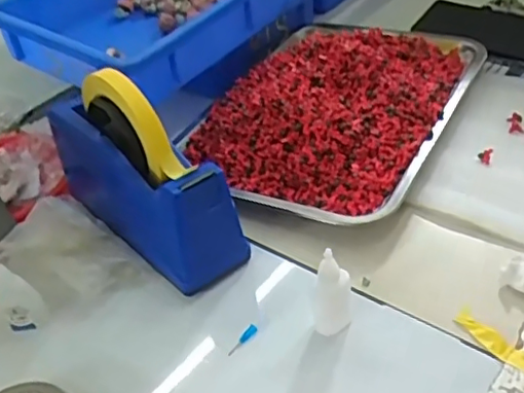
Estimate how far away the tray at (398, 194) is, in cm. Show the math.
Edge pixels: (177, 145), (486, 51)
Physical size ≈ 34.6 cm
Apparent size = √((486 − 177)² + (145 − 51)²) = 323 px
Focal length ≈ 610 px
Depth = focal length × physical size / apparent size = 610 × 34.6 / 323 = 65.3 cm
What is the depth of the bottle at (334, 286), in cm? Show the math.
Edge pixels: (329, 248), (328, 336)
Physical size ≈ 6.6 cm
Apparent size = √((329 − 328)² + (336 − 248)²) = 88 px
Depth = focal length × physical size / apparent size = 610 × 6.6 / 88 = 45.8 cm
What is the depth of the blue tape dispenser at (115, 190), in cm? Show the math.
Edge pixels: (66, 102), (235, 270)
Physical size ≈ 20.6 cm
Apparent size = √((235 − 66)² + (270 − 102)²) = 238 px
Depth = focal length × physical size / apparent size = 610 × 20.6 / 238 = 52.8 cm
